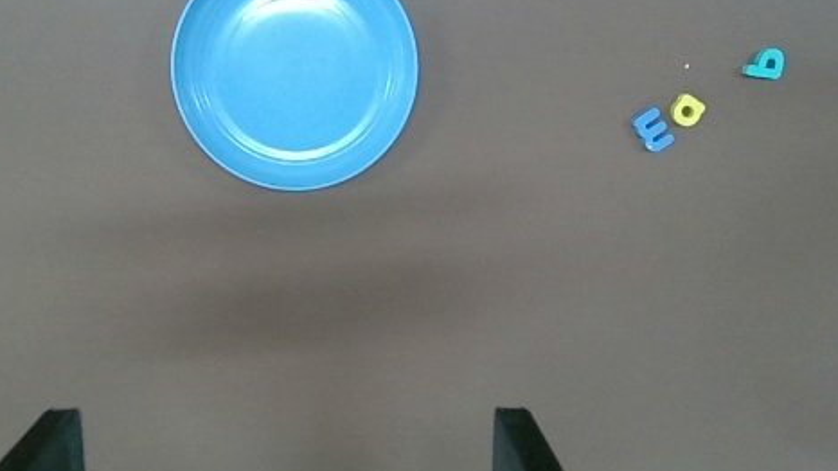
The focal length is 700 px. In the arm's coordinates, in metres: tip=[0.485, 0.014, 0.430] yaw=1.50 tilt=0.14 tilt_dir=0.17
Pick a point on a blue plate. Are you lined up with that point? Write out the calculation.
Blue plate: pixel (295, 49)
Where the gripper would land: (304, 123)
Offset right in the image ≈ -0.005 m
Offset up in the image ≈ 0.061 m
Image right, in the arm's axes = (cos(yaw), sin(yaw)) = (cos(1.50), sin(1.50)) = (0.071, 0.997)
Image up, in the arm's axes = (-sin(yaw), cos(yaw)) = (-0.997, 0.071)
Move = offset right × image right + offset up × image up = -0.005 × (0.071, 0.997) + 0.061 × (-0.997, 0.071) = (-0.061, -0.001) m
New position = tip + move = (0.485, 0.014) + (-0.061, -0.001) = (0.424, 0.013) m
Length of the move = √((-0.061)² + (-0.001)²) = 0.061 m
Lined up (within 0.02 m)? 0.061 ≥ 0.02, so no
